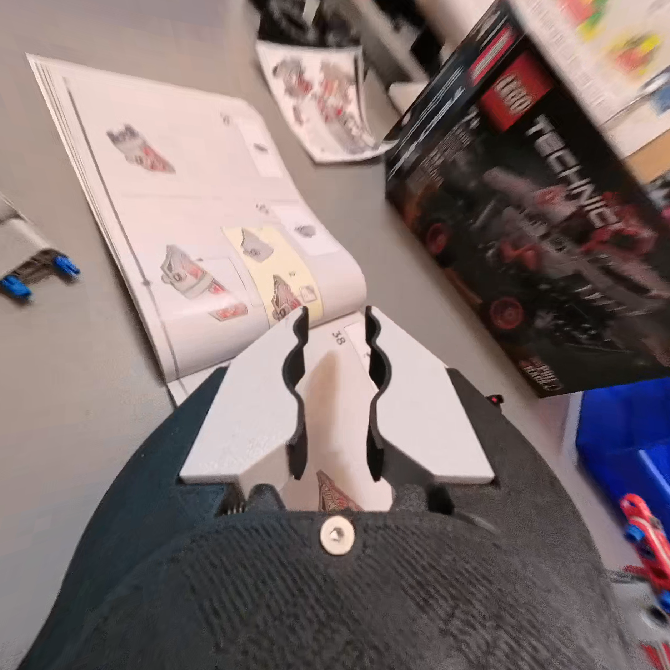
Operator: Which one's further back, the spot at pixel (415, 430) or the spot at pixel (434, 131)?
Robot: spot at pixel (434, 131)
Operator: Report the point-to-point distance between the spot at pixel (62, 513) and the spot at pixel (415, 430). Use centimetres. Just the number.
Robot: 12.7
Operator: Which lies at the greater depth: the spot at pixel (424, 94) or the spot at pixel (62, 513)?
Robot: spot at pixel (424, 94)
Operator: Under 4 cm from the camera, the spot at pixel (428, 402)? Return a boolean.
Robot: false
